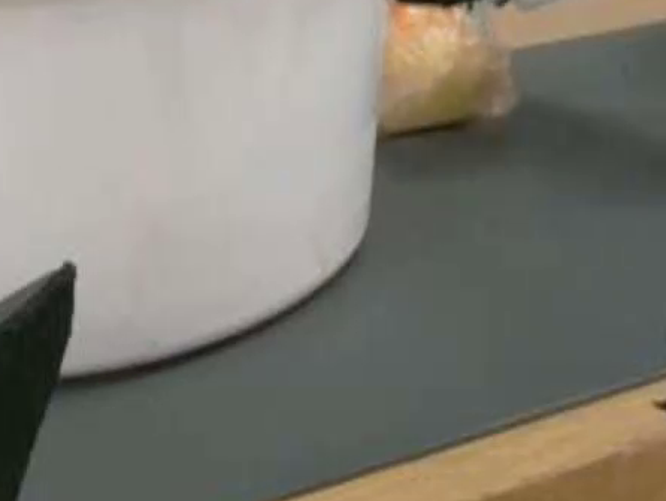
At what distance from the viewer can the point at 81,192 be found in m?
0.212

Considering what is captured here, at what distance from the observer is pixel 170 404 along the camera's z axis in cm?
22.2

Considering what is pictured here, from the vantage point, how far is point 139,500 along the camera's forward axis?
7.37 inches

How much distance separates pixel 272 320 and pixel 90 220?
2.91 inches

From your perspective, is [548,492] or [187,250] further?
[187,250]

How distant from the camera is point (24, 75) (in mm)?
195

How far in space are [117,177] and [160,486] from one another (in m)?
0.070

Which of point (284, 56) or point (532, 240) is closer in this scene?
point (284, 56)

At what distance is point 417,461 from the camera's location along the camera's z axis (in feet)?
0.633

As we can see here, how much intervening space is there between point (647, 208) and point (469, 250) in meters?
0.079

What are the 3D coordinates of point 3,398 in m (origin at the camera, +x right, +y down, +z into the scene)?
(-0.046, 0.016, 0.099)

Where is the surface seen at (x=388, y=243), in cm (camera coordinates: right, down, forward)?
(2.3, -0.2, 30.4)

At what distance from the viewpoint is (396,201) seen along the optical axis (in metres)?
0.342

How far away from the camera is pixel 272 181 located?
242mm

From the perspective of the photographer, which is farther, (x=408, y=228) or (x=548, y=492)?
(x=408, y=228)

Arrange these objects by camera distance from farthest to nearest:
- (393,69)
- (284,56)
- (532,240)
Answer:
(393,69) → (532,240) → (284,56)

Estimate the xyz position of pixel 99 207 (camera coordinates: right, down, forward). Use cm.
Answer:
(-7.0, -1.0, 21.5)

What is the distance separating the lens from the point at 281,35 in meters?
0.224

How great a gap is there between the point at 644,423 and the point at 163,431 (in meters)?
0.136

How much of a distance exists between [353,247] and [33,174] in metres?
0.126

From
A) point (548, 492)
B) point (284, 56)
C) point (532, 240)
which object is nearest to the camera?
point (548, 492)

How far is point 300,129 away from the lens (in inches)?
9.60

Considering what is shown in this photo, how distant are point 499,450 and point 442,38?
0.837 feet
